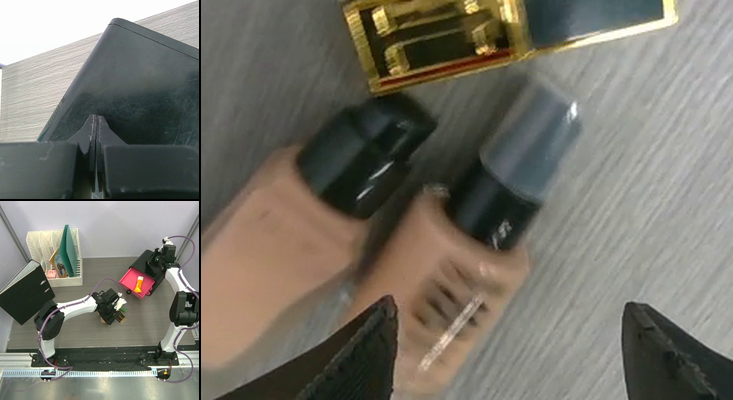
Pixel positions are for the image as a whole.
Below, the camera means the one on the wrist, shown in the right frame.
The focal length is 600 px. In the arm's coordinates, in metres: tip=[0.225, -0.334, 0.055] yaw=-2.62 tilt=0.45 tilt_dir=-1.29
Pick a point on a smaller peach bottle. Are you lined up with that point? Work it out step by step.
Smaller peach bottle: pixel (450, 275)
Where the gripper would land: (511, 288)
Gap right in the picture ≈ -0.015 m
Gap up in the picture ≈ 0.005 m
Picture right, in the arm's axes = (cos(yaw), sin(yaw)) = (cos(-2.62), sin(-2.62)) = (-0.867, -0.498)
Picture up, in the arm's axes = (-sin(yaw), cos(yaw)) = (0.498, -0.867)
Move = gap right × picture right + gap up × picture up = -0.015 × (-0.867, -0.498) + 0.005 × (0.498, -0.867) = (0.015, 0.003) m
New position = tip + move = (0.225, -0.334) + (0.015, 0.003) = (0.240, -0.331) m
Length of the move = √(0.015² + 0.003²) = 0.015 m
Lined up (within 0.02 m)? 0.015 < 0.02, so yes
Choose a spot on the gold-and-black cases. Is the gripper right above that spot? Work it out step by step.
Gold-and-black cases: pixel (505, 19)
Where the gripper would land: (511, 288)
Gap right in the picture ≈ 0.000 m
Gap up in the picture ≈ 0.067 m
Picture right, in the arm's axes = (cos(yaw), sin(yaw)) = (cos(-2.62), sin(-2.62)) = (-0.867, -0.498)
Picture up, in the arm's axes = (-sin(yaw), cos(yaw)) = (0.498, -0.867)
Move = gap right × picture right + gap up × picture up = 0.000 × (-0.867, -0.498) + 0.067 × (0.498, -0.867) = (0.033, -0.058) m
New position = tip + move = (0.225, -0.334) + (0.033, -0.058) = (0.258, -0.392) m
Length of the move = √(0.033² + (-0.058)²) = 0.067 m
Lined up (within 0.02 m)? 0.067 ≥ 0.02, so no
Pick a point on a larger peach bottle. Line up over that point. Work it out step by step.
Larger peach bottle: pixel (254, 277)
Where the gripper would land: (511, 288)
Gap right in the picture ≈ -0.064 m
Gap up in the picture ≈ 0.008 m
Picture right, in the arm's axes = (cos(yaw), sin(yaw)) = (cos(-2.62), sin(-2.62)) = (-0.867, -0.498)
Picture up, in the arm's axes = (-sin(yaw), cos(yaw)) = (0.498, -0.867)
Move = gap right × picture right + gap up × picture up = -0.064 × (-0.867, -0.498) + 0.008 × (0.498, -0.867) = (0.059, 0.025) m
New position = tip + move = (0.225, -0.334) + (0.059, 0.025) = (0.284, -0.309) m
Length of the move = √(0.059² + 0.025²) = 0.064 m
Lined up before moving (within 0.02 m)? 0.064 ≥ 0.02, so no
